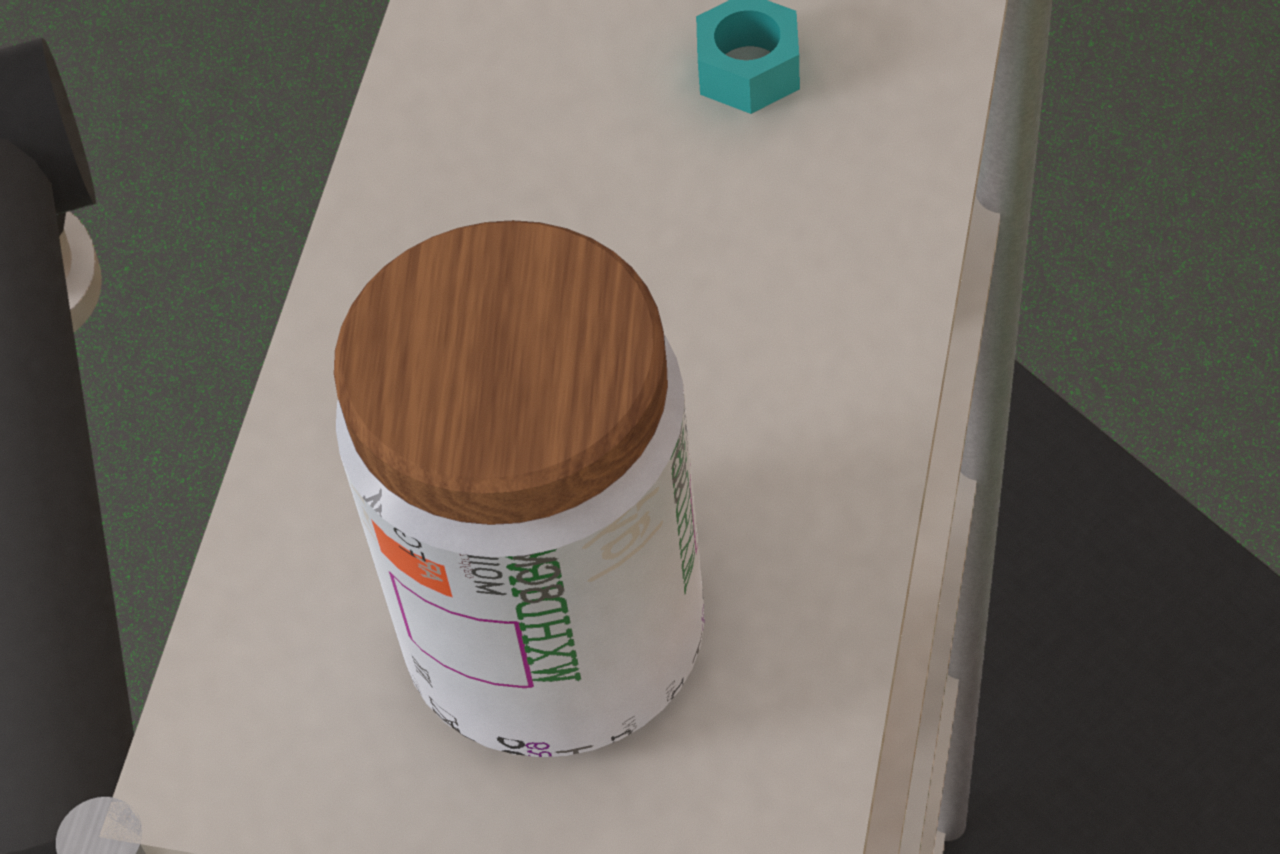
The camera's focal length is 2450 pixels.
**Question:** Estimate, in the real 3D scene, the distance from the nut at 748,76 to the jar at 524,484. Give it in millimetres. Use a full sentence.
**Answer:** Taking depth into account, the nut at 748,76 and the jar at 524,484 are 206 millimeters apart.

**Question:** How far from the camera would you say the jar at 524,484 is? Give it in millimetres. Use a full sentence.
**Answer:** The range from the camera to the jar at 524,484 is 439 millimeters.

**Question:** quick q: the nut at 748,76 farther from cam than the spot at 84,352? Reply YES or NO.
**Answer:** NO

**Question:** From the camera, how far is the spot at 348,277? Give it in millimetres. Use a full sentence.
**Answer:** The picture puts the spot at 348,277 at a depth of 605 millimeters.

